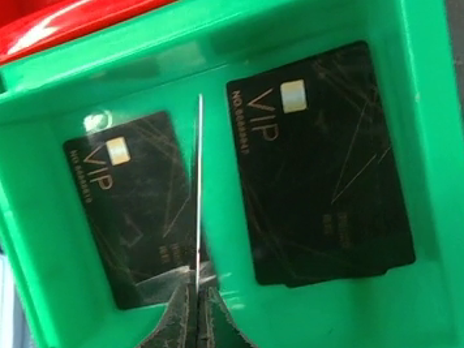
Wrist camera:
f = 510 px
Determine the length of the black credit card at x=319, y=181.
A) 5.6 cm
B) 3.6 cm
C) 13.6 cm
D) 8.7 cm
D) 8.7 cm
